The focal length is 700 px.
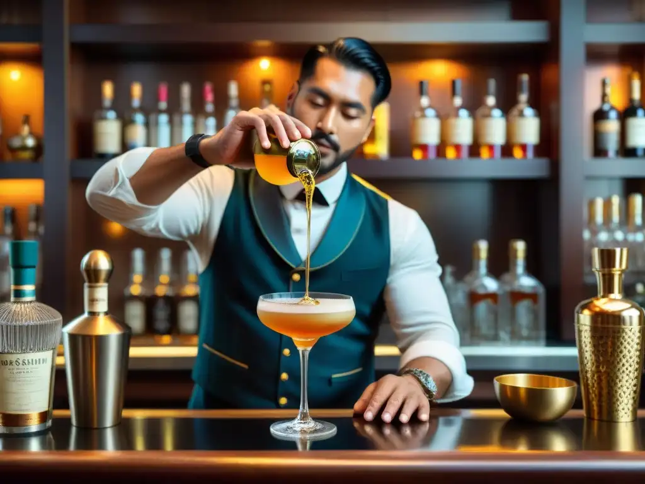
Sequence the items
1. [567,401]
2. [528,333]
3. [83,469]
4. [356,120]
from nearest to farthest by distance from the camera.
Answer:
[83,469] < [567,401] < [356,120] < [528,333]

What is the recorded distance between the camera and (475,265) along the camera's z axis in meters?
2.64

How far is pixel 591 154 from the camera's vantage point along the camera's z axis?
280cm

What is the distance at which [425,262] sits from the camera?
1.78 m

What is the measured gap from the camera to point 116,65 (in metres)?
2.87

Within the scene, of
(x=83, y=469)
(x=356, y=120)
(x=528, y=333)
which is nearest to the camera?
(x=83, y=469)

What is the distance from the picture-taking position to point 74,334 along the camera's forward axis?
1.04 meters

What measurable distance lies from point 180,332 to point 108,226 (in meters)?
0.56

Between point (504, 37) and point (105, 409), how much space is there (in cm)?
209

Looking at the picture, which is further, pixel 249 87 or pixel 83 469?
pixel 249 87

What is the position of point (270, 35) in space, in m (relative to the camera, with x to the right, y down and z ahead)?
(-0.19, -0.76, 2.57)

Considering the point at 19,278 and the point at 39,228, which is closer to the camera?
the point at 19,278

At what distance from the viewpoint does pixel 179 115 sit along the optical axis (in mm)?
2754

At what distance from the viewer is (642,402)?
237cm

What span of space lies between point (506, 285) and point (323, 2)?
135cm

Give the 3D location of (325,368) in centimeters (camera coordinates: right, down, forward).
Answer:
(1, 30, 166)

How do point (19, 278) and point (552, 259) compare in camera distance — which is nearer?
point (19, 278)

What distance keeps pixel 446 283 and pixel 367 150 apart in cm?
60

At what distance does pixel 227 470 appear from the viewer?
0.88 m

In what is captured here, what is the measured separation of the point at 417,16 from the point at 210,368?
181 centimetres

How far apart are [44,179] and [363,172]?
118cm

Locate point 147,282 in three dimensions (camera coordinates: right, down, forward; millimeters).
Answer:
(-707, 162, 2828)

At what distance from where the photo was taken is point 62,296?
2.56 m
